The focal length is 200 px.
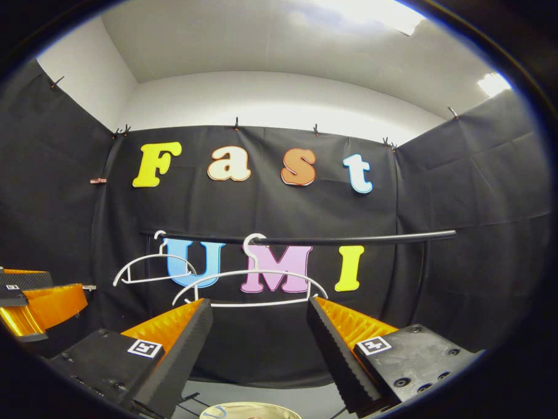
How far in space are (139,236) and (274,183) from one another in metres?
0.807

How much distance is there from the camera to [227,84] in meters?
1.540

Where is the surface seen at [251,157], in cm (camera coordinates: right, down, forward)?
(-14.8, -32.4, 104.4)

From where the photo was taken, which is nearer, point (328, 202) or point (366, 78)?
point (328, 202)

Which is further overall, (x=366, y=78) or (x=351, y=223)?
(x=366, y=78)

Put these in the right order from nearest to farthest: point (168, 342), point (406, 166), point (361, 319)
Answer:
1. point (168, 342)
2. point (361, 319)
3. point (406, 166)

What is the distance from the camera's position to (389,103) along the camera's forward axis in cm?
177.7

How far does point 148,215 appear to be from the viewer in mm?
872

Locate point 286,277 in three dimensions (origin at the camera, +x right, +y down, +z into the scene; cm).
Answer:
(4.4, 39.1, 94.2)

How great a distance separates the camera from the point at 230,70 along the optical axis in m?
1.584

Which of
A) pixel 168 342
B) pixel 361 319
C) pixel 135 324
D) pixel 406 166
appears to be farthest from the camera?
pixel 406 166

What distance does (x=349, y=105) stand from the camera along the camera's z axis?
1640mm

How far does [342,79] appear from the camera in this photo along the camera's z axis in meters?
1.719

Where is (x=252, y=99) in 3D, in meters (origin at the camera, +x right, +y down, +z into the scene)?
(-0.213, -1.139, 1.537)

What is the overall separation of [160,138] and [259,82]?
125.8 cm

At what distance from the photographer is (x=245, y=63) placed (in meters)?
1.512

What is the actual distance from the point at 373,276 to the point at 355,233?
12.97 inches

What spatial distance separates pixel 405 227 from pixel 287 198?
0.803 metres

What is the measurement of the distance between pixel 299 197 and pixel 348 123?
1.017 m

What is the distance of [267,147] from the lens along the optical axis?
1.075m

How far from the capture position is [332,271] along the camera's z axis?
1000 millimetres

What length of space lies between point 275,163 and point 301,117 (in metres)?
0.717

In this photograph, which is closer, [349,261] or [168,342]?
[168,342]
